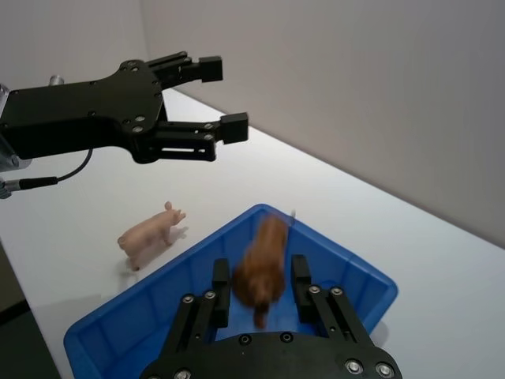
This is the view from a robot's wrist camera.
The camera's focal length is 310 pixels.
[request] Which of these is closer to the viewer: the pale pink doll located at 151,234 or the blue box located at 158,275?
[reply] In this photo, of the pale pink doll located at 151,234 and the blue box located at 158,275, the one closer to the camera is the blue box.
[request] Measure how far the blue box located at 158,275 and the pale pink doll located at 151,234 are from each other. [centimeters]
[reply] In the real scene, the blue box located at 158,275 and the pale pink doll located at 151,234 are separated by 9.6 cm, point to point.
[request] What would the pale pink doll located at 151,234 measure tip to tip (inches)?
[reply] From one end to the other, the pale pink doll located at 151,234 is roughly 3.4 in.
